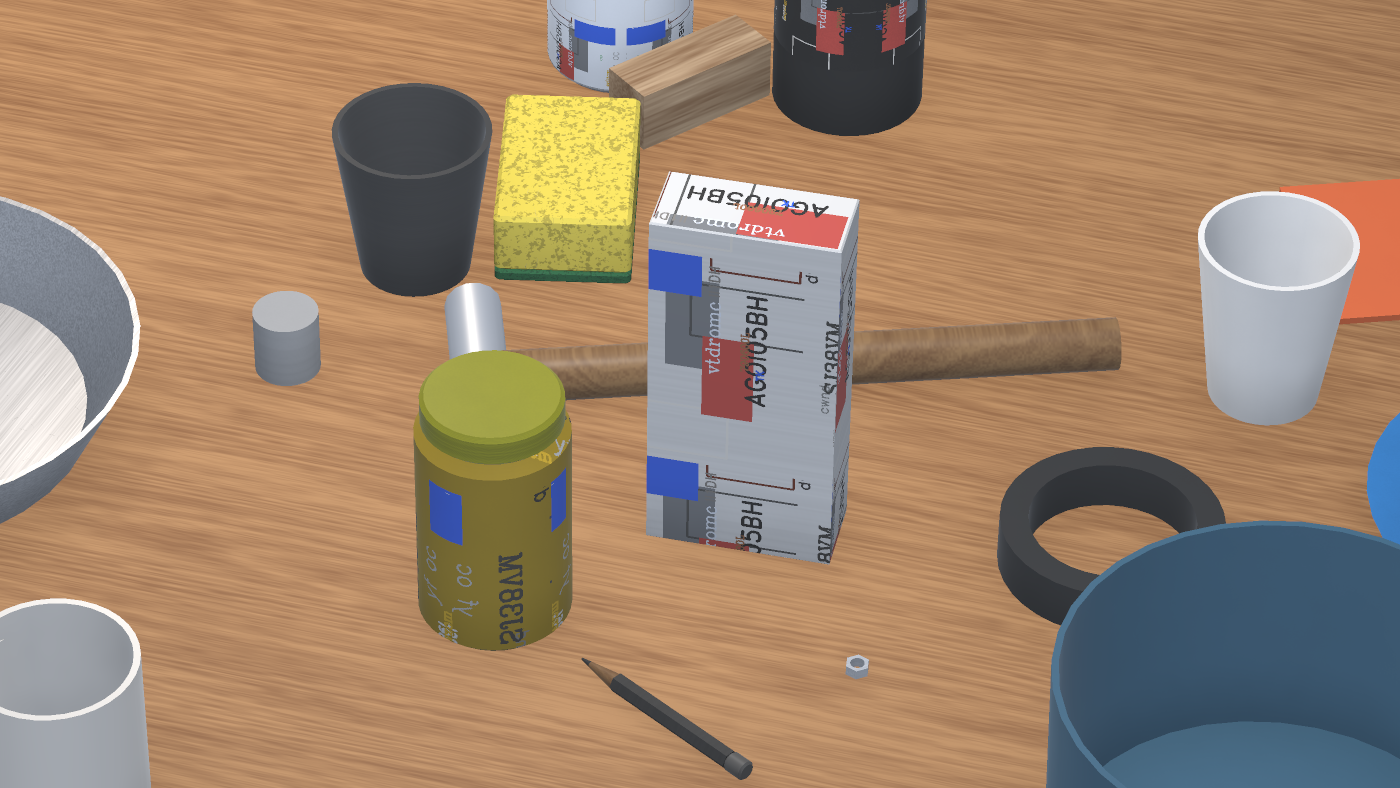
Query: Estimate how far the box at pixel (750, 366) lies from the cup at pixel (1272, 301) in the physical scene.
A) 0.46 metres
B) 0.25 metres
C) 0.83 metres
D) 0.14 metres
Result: B
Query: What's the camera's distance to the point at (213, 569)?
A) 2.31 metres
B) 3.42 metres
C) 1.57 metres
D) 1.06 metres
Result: A
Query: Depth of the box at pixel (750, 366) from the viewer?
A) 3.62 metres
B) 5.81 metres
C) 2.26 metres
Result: C
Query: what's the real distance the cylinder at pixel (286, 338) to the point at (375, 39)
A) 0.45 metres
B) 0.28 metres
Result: B
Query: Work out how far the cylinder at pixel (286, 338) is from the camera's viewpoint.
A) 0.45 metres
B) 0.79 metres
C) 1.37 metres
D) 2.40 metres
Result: D
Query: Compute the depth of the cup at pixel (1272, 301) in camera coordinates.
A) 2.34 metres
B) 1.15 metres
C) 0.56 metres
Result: A
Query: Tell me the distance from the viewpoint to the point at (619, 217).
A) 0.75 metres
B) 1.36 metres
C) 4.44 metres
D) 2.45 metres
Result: D
